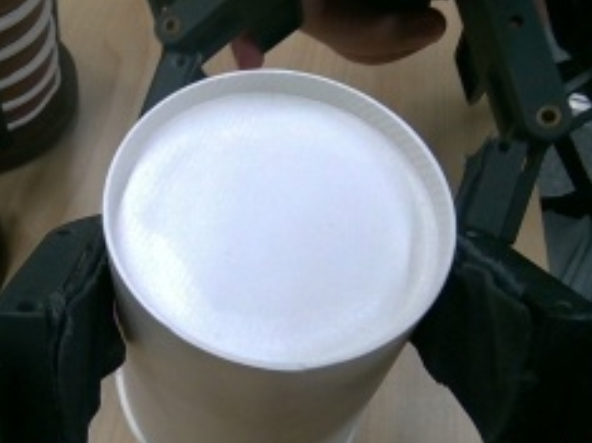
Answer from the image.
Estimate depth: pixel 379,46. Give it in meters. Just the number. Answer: 0.198
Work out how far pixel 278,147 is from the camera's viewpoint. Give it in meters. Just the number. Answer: 0.090
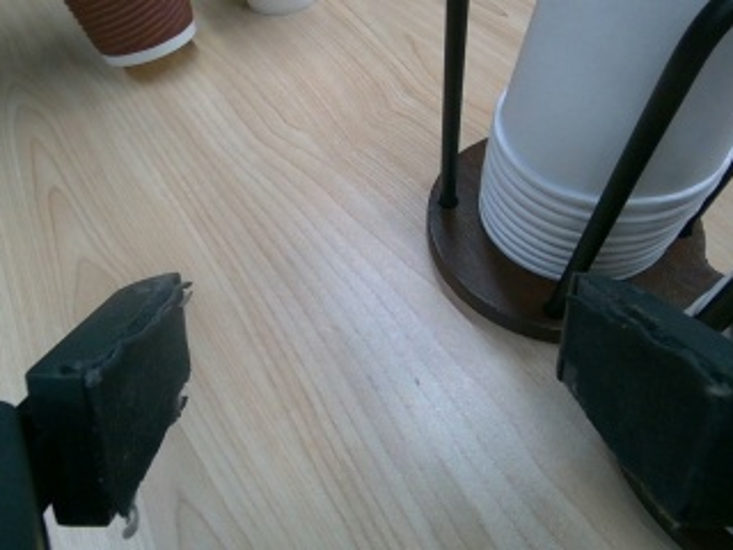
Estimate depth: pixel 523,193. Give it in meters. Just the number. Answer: 0.173
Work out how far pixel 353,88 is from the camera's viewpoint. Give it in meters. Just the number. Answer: 0.284
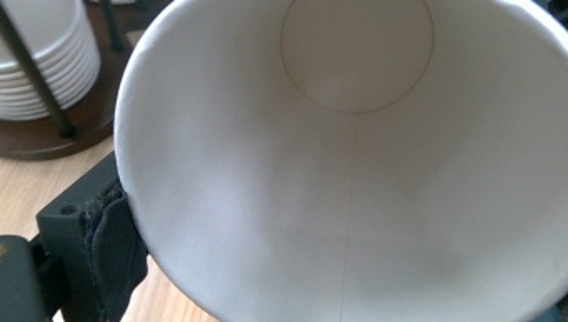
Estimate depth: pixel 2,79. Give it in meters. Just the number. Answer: 0.161
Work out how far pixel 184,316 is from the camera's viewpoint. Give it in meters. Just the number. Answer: 0.184
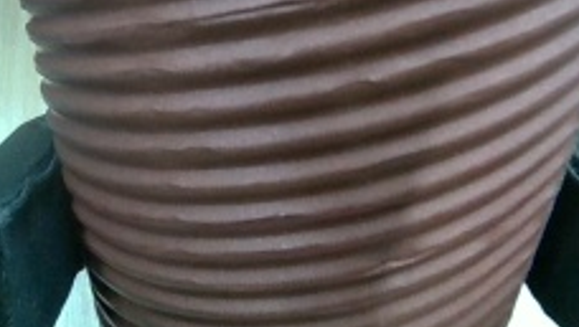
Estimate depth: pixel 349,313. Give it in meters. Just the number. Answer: 0.065
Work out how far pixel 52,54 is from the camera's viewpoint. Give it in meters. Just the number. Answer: 0.059
